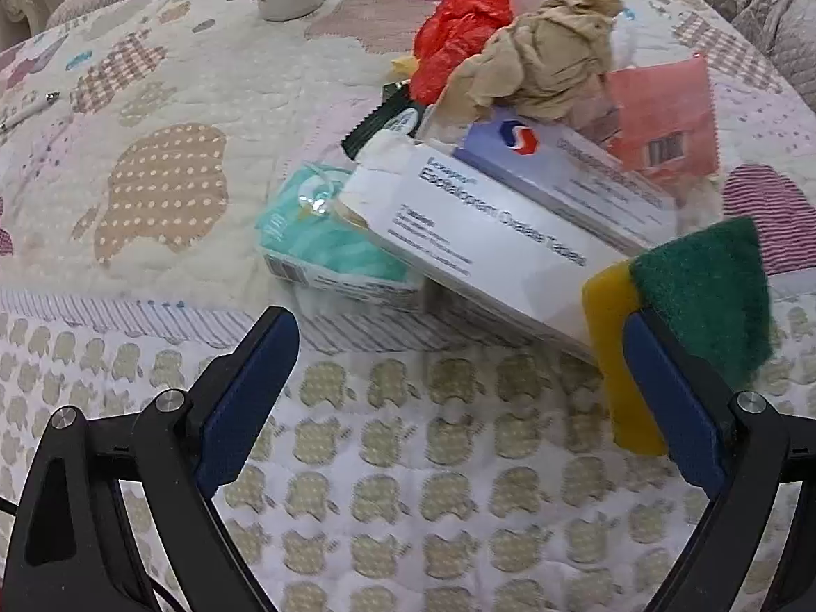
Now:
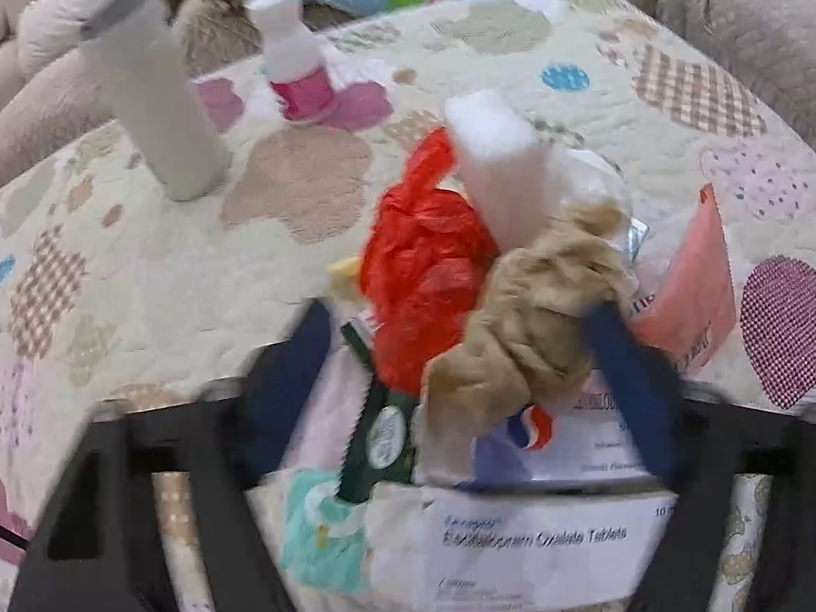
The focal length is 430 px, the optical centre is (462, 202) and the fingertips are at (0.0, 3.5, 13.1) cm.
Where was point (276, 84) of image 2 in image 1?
out of view
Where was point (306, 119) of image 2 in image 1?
out of view
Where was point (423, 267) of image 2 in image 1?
[468, 28]
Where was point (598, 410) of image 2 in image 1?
[577, 159]
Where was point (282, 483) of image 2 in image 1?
[287, 171]
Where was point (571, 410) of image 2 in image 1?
[556, 145]
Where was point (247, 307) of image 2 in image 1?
[307, 82]
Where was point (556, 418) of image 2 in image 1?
[541, 144]
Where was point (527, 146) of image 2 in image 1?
out of view
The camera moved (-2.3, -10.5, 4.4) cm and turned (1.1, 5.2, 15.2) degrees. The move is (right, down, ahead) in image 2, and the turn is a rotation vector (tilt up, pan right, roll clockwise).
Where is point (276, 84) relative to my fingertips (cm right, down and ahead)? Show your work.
In image 1: out of view, so can't triangulate
Depth ≈ 29.8 cm
Right of the camera ≈ -14.2 cm
Down from the camera ≈ -9.0 cm
From the fingertips = (right, down, depth) − fingertips = (-14.2, -9.0, 29.8) − (0.0, 3.5, 13.1) = (-14.2, -12.5, 16.7) cm
Would closing now pinch that exact spot? no
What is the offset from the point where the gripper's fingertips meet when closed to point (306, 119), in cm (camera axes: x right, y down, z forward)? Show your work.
In image 1: out of view, so can't triangulate
Depth ≈ 32.3 cm
Right of the camera ≈ -12.4 cm
Down from the camera ≈ -6.6 cm
From the fingertips = (right, down, depth) − fingertips = (-12.4, -6.6, 32.3) − (0.0, 3.5, 13.1) = (-12.4, -10.1, 19.2) cm
Would closing now pinch that exact spot? no
